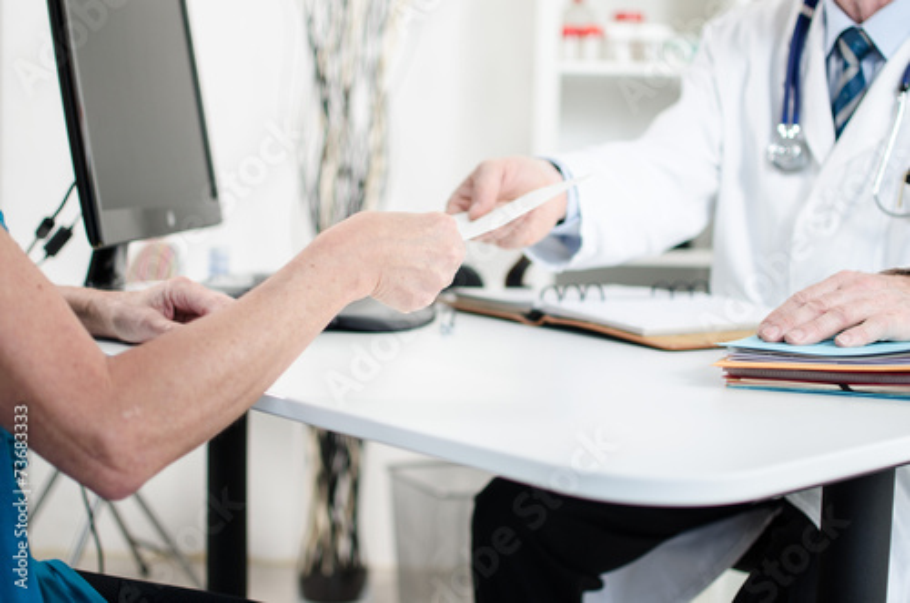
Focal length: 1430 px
The blue necktie located at (x=850, y=75) appears at a camera distance of 2.0 metres.
Taking its longest dimension, the spiral-bound notebook located at (x=625, y=314) measures about 0.4 metres.
From the blue necktie located at (x=850, y=75) to the spiral-bound notebook located at (x=625, y=314) it is 0.5 metres.
